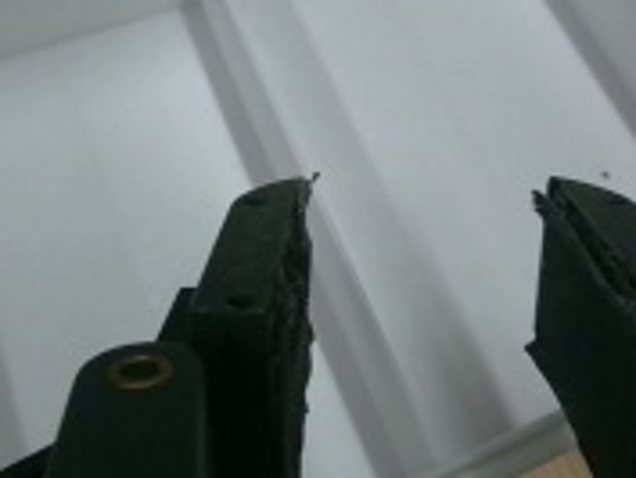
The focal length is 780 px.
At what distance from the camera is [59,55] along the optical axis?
16.5cm

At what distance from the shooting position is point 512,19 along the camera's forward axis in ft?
0.562

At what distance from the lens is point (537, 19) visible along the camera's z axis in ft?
0.560

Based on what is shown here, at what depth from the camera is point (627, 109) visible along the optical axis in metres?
0.160

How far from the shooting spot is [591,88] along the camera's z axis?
0.164m

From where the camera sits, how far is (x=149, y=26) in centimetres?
16.9
